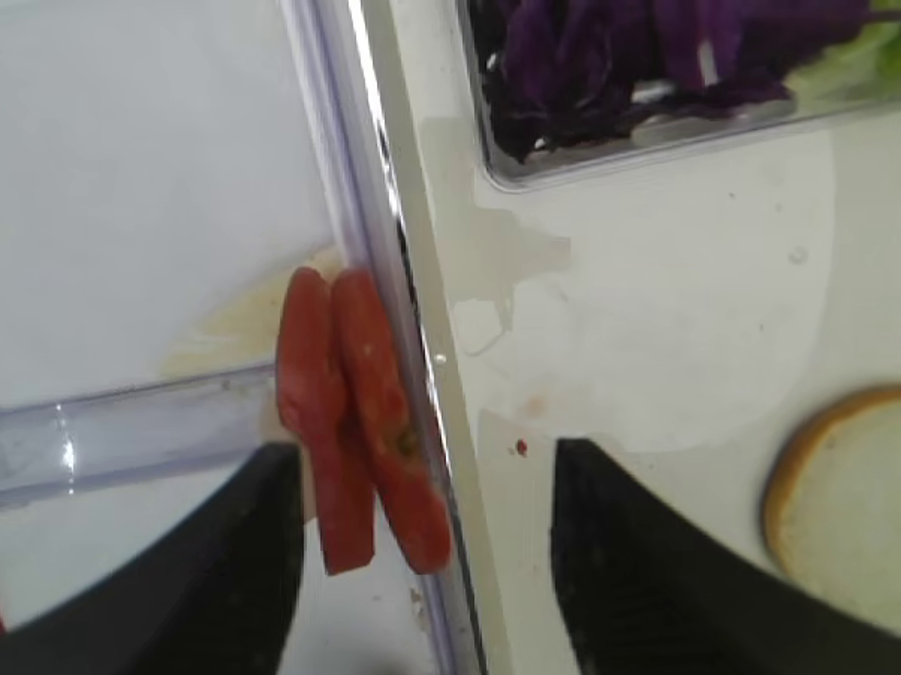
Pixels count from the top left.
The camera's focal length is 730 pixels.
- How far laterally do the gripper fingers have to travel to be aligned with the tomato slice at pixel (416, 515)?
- 0.2 cm to the left
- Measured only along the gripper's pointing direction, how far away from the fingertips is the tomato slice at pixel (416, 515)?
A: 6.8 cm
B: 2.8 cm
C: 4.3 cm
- A
